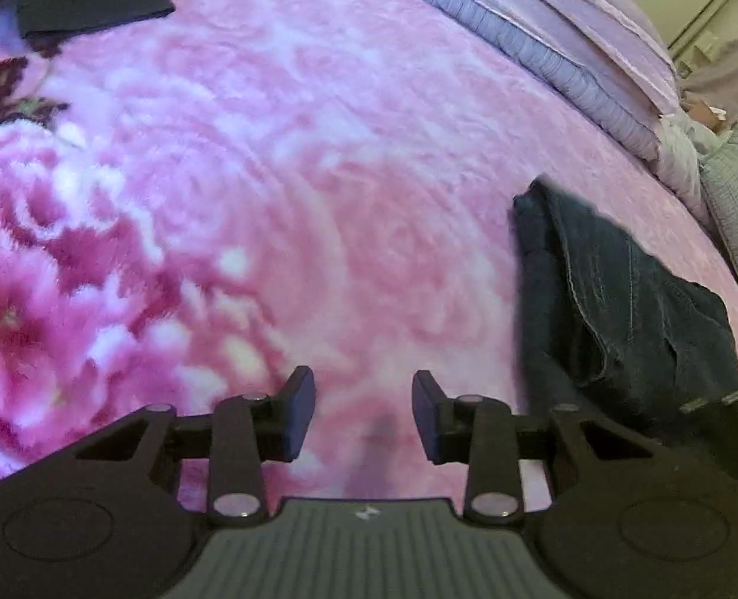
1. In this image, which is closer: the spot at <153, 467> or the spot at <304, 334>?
The spot at <153, 467>.
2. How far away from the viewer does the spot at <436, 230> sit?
26.2 cm.
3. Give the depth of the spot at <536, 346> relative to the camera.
22.9 cm.
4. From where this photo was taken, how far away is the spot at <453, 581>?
4.9 cm.
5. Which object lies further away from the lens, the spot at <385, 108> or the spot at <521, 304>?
The spot at <385, 108>.
